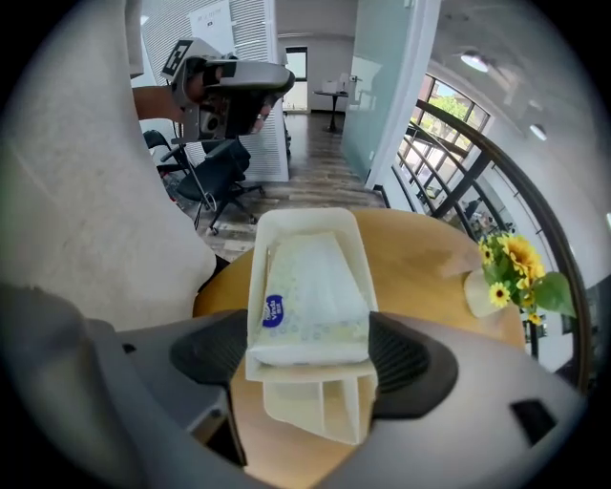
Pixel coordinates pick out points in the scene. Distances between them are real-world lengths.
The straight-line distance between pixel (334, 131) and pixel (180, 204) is two hundred sixty-five centimetres.
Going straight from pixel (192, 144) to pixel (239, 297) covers one hundred sixty-three centimetres.
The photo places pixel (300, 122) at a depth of two hundred forty-two centimetres.
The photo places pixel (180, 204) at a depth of one hundred twenty-four centimetres.
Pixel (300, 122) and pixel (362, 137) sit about one hundred ninety-one centimetres from each other.
